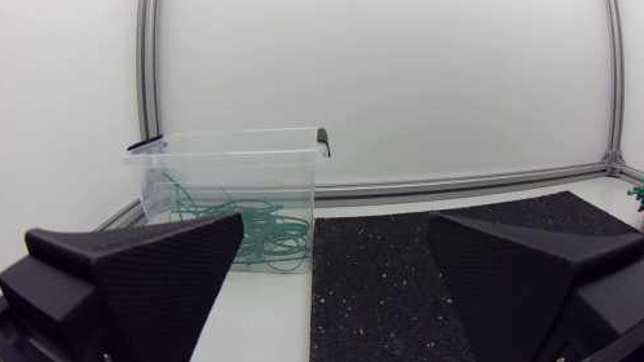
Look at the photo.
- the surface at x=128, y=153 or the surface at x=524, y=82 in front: the surface at x=128, y=153
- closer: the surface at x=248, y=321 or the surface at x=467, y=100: the surface at x=248, y=321
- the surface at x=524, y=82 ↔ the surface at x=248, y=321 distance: 76.3 cm
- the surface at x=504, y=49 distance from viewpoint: 55.4 cm
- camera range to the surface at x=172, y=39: 54.6 cm
